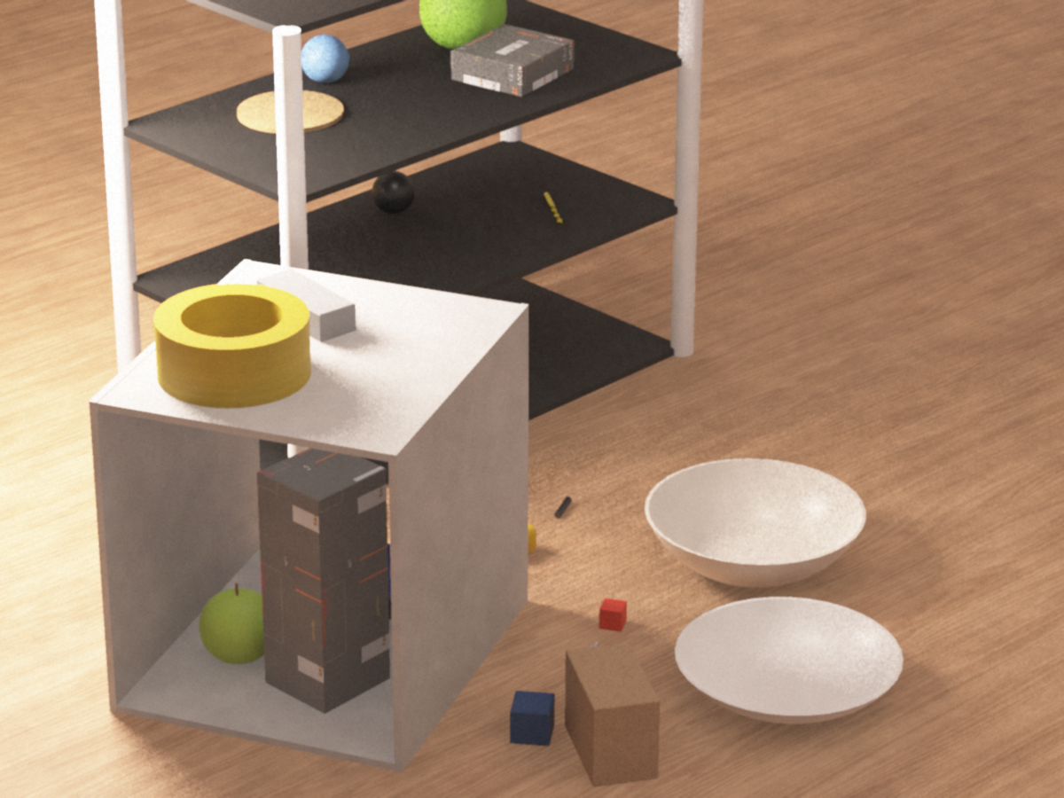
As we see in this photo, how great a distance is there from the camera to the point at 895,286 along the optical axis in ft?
10.289

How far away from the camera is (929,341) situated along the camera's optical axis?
3.023 meters

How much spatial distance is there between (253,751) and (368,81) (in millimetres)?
700

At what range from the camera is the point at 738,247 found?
126.79 inches

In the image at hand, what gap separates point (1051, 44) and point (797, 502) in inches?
49.36

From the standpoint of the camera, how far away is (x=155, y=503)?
7.982ft

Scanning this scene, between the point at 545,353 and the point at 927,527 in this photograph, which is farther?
the point at 545,353

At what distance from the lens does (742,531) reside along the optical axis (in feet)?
8.783

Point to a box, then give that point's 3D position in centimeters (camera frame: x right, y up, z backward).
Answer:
(324, 576), at (-15.6, -13.4, -236.3)

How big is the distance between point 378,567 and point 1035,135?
1.354 m

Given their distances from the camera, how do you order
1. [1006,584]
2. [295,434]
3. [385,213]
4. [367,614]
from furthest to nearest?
[385,213], [1006,584], [367,614], [295,434]

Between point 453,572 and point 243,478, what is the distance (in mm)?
273

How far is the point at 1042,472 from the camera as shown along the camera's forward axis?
278.5cm

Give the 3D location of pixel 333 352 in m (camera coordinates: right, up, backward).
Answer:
(-0.150, 0.035, -2.384)

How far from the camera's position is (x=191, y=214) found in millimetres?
3294

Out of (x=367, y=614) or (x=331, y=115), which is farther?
(x=331, y=115)

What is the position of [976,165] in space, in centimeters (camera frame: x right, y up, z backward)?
(48.4, 25.4, -342.0)

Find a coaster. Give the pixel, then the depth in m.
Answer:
[315, 112], 2.728 m

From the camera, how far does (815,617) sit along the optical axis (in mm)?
2514
